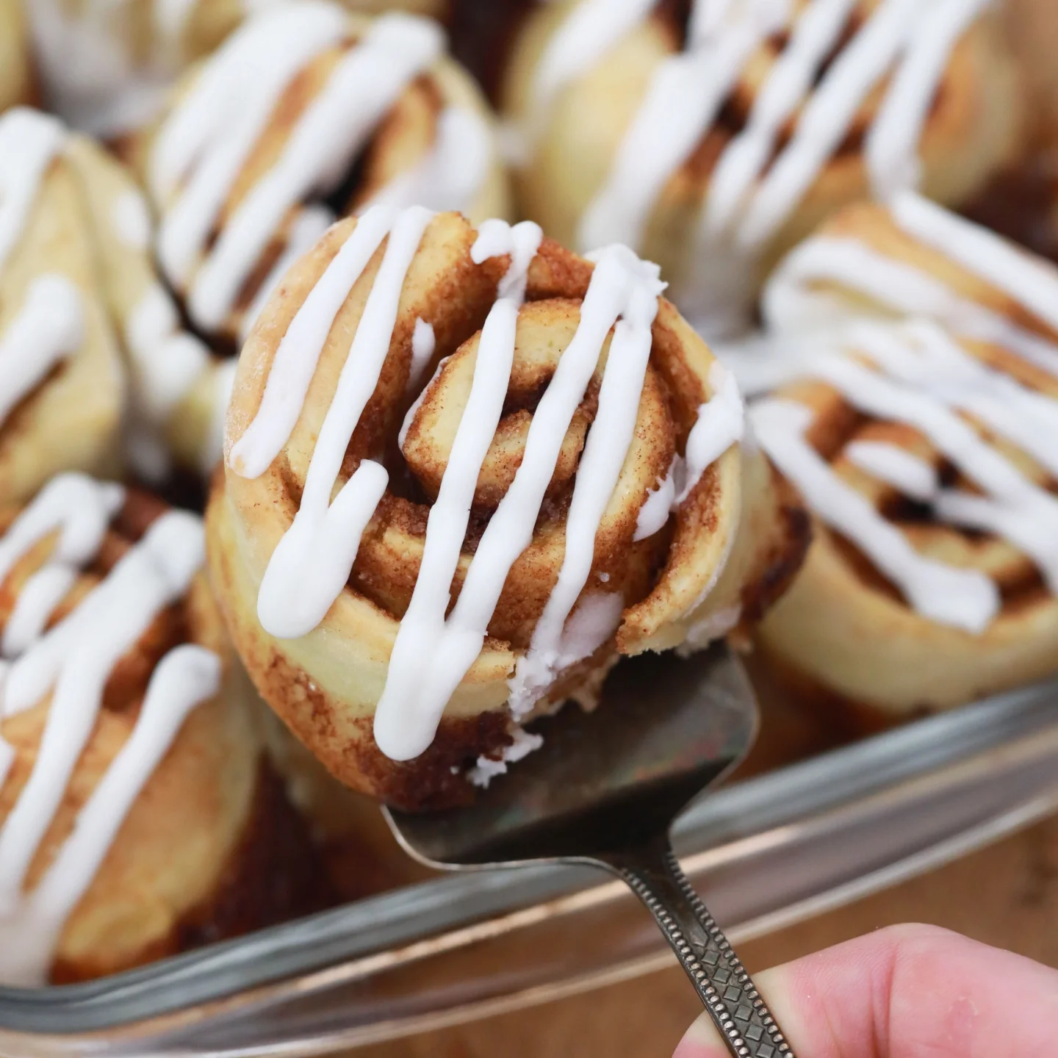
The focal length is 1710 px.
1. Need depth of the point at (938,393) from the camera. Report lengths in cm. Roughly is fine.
29
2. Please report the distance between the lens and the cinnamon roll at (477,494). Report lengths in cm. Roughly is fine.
21
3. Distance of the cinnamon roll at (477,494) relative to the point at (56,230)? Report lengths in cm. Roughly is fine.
11
